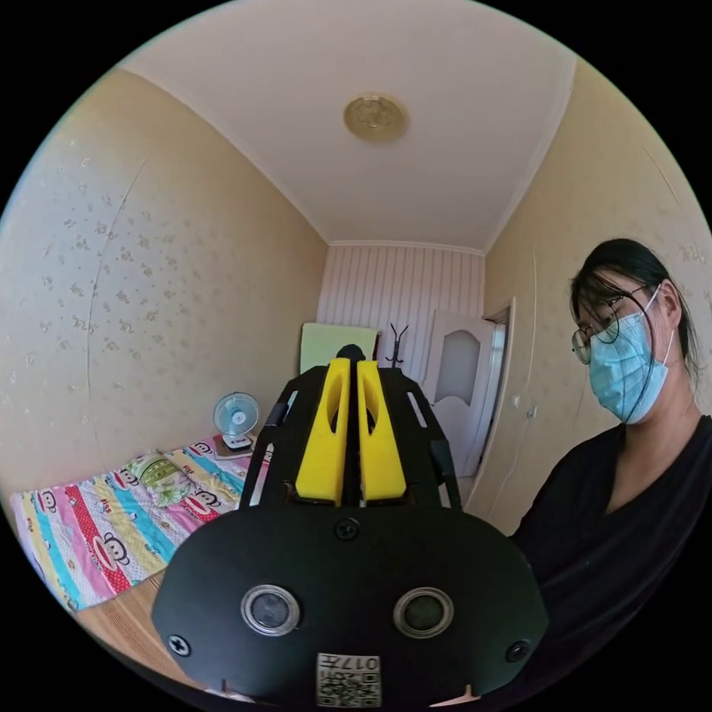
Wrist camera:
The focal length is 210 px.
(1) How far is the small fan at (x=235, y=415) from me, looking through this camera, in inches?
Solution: 59.0 in
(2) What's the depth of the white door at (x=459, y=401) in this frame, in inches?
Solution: 98.9 in
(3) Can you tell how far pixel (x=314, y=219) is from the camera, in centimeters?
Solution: 253.7 cm
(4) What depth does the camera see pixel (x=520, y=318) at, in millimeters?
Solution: 1570 mm
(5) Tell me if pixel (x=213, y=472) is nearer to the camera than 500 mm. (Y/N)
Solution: N
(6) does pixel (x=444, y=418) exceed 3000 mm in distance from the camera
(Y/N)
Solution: N
